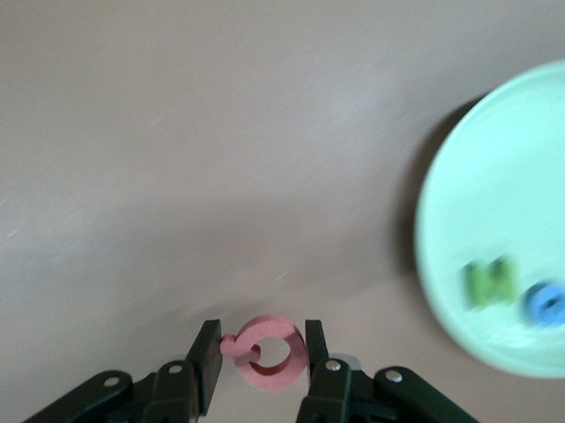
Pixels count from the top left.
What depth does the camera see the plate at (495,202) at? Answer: roughly 9 in
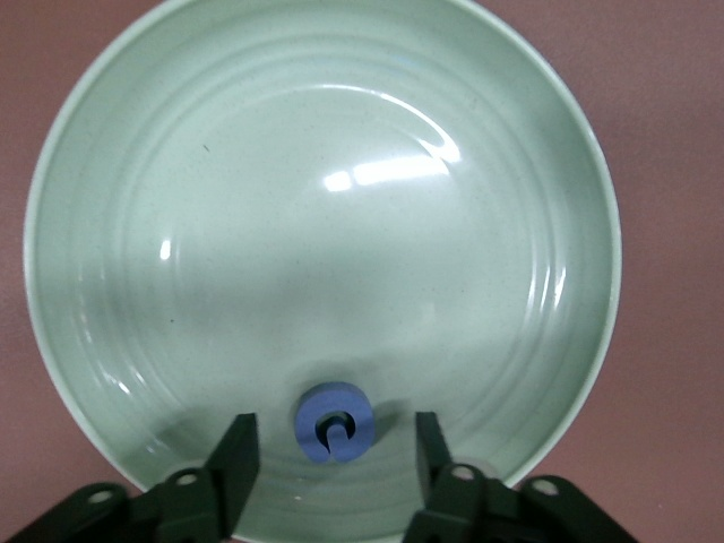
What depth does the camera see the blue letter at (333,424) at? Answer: roughly 7 in
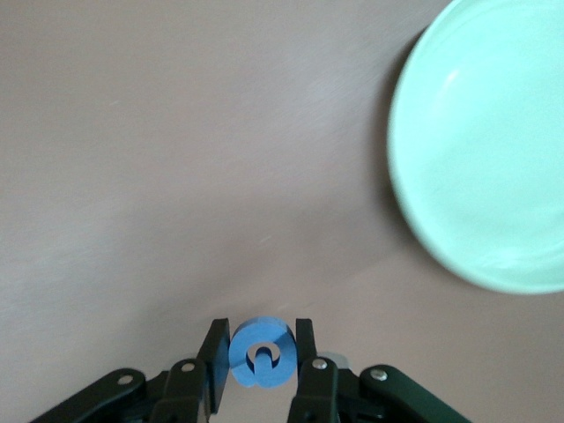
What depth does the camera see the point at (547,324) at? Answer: roughly 10 in
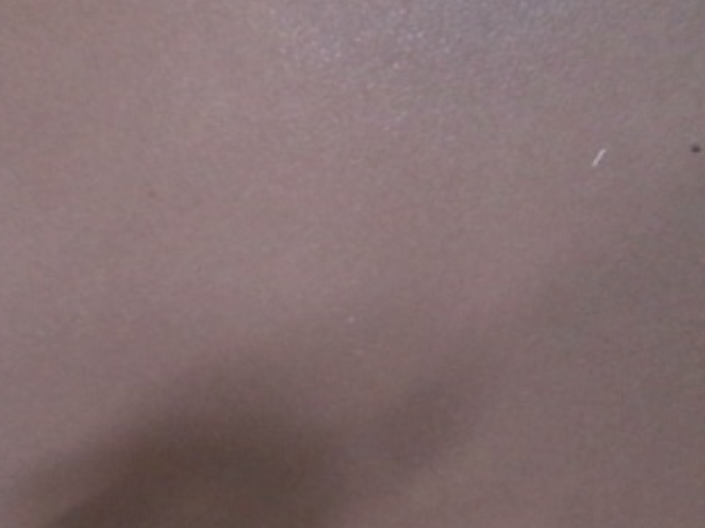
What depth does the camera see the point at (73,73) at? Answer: roughly 6 in
